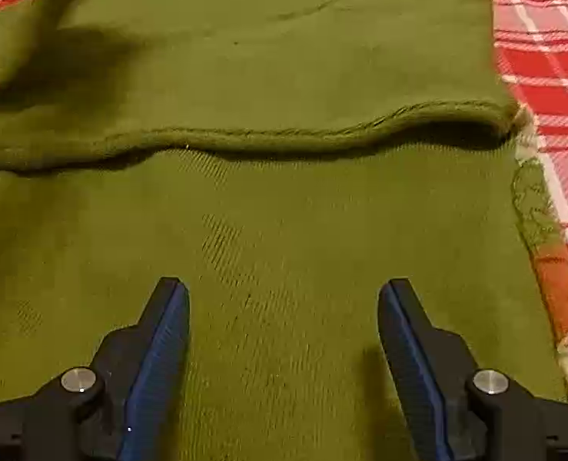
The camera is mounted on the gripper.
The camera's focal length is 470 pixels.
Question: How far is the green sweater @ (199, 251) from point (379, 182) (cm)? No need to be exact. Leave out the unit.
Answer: 7

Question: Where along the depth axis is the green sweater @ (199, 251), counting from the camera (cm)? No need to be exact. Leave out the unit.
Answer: 16

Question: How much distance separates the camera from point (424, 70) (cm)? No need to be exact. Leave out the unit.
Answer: 21

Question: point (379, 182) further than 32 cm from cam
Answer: No

